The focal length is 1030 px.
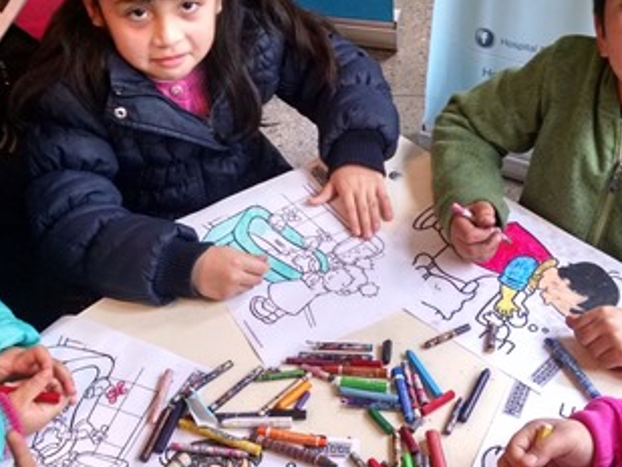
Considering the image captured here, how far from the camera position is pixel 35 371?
3.88ft

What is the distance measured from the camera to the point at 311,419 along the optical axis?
1.08m

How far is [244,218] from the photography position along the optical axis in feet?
4.44

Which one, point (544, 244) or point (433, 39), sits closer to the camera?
point (544, 244)

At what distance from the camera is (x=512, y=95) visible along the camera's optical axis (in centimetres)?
148

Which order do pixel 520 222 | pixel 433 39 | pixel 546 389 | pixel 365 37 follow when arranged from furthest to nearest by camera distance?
pixel 365 37
pixel 433 39
pixel 520 222
pixel 546 389

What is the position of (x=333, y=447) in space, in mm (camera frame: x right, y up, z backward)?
(23, -221, -1049)

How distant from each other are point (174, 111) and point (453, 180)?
41 centimetres

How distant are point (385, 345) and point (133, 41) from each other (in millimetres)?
546

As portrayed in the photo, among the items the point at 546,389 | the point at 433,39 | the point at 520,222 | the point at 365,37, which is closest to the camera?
the point at 546,389

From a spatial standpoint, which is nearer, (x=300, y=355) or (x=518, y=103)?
(x=300, y=355)

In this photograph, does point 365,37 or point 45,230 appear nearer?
point 45,230

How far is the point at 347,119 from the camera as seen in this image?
150 cm

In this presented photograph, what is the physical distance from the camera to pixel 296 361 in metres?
1.15

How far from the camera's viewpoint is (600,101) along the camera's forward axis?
1.38 meters

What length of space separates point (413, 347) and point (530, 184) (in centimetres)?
45

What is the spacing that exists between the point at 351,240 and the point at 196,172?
1.16ft

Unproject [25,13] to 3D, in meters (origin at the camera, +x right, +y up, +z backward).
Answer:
(-0.45, 0.35, -1.67)

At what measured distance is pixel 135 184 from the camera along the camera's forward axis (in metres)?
1.55

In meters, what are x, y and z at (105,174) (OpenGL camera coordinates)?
(-0.29, 0.08, -1.47)

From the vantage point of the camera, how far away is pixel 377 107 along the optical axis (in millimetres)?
1528

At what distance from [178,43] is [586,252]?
0.60 metres

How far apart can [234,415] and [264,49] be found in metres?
0.68
